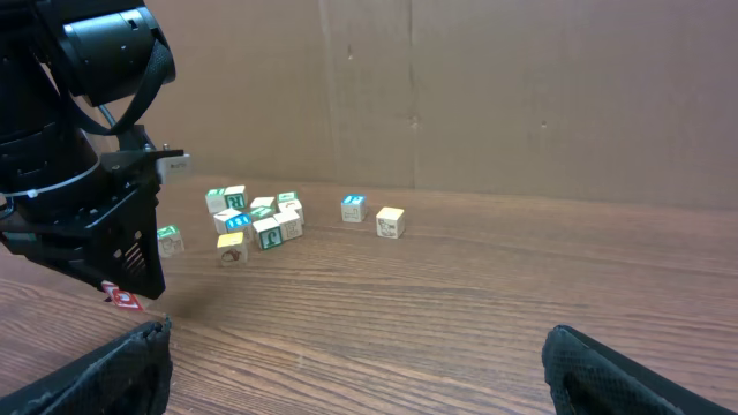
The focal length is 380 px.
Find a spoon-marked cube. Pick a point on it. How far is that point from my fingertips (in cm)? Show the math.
Where the fingertips would meet: pixel (364, 343), depth ~ 9.5 cm
Spoon-marked cube: pixel (268, 229), depth ~ 49.4 cm
Forward = object depth - fingertip depth = 49.4 - 9.5 = 39.9 cm
Right of the fingertips ~ -12.9 cm
Down from the fingertips ~ -0.3 cm
Total distance = sqrt(forward**2 + right**2 + down**2) = sqrt(39.9**2 + (-12.9)**2 + (-0.3)**2) = 41.9 cm
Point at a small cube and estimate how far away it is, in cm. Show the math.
Position in the image: (390, 217)
Edges: (390, 208), (390, 238)
Size in pixels = 238 - 208 = 30 px
True size ~ 4.0 cm
Depth = focal length * true size / size in pixels = 380 * 4.0 / 30 = 50.7 cm
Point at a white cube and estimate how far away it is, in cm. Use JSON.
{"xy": [288, 218], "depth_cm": 51.3}
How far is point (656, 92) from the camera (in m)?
0.475
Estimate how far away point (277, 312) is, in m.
0.384
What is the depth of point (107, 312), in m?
0.404
